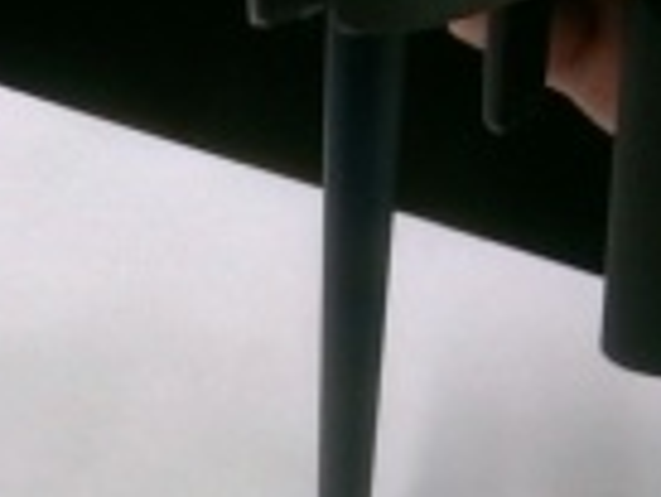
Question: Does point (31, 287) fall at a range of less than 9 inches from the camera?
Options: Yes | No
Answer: No

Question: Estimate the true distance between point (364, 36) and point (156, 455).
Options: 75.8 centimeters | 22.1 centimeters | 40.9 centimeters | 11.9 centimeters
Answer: 22.1 centimeters

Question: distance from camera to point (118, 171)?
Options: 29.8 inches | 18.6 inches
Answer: 18.6 inches

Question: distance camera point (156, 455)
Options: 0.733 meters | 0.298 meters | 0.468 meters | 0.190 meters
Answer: 0.298 meters

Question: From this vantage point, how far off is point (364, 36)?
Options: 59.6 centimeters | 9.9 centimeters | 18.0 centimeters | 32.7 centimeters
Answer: 9.9 centimeters

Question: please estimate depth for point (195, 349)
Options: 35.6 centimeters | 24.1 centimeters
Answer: 35.6 centimeters

